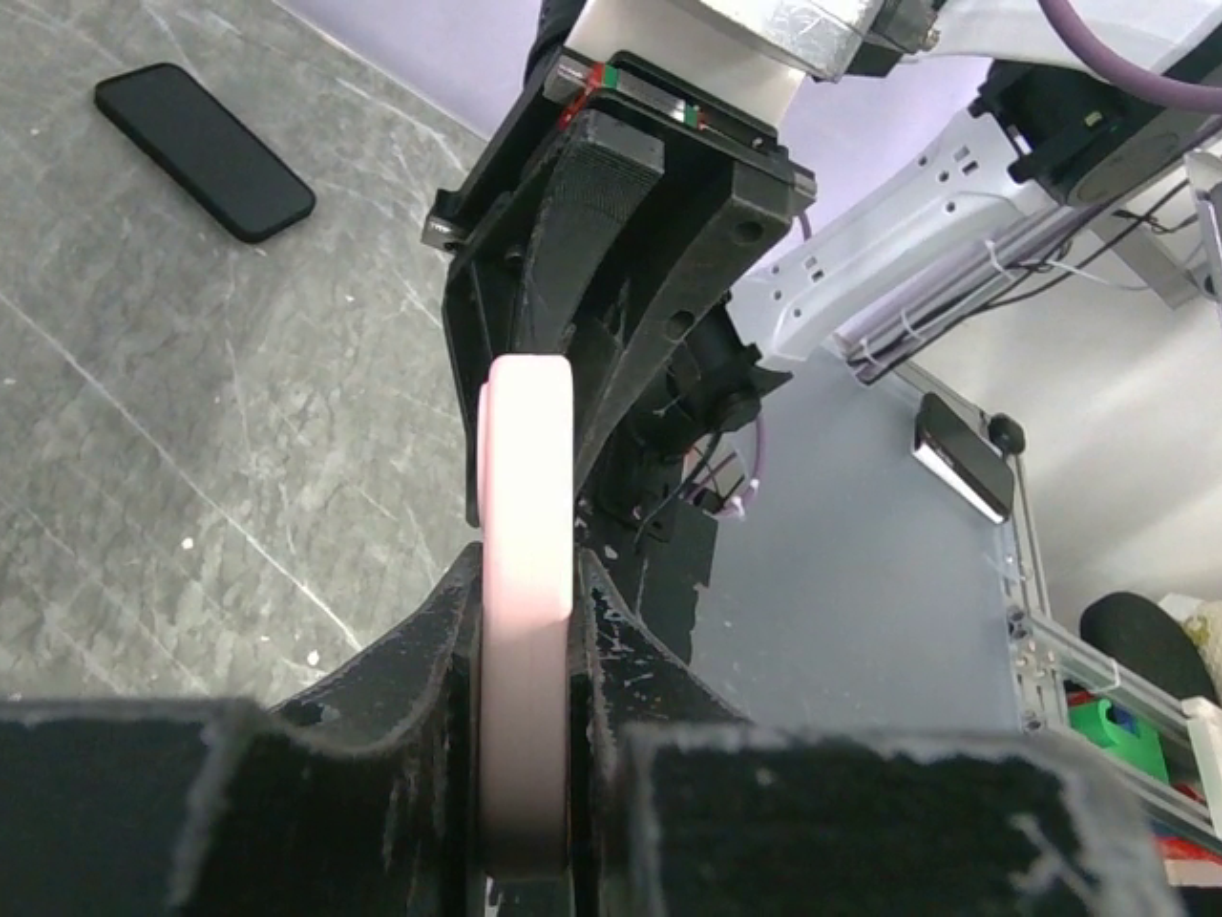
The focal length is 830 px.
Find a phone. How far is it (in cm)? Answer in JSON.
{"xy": [155, 104], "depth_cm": 57.9}
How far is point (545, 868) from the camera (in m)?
0.098
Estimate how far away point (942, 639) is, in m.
0.776
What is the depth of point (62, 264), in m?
0.499
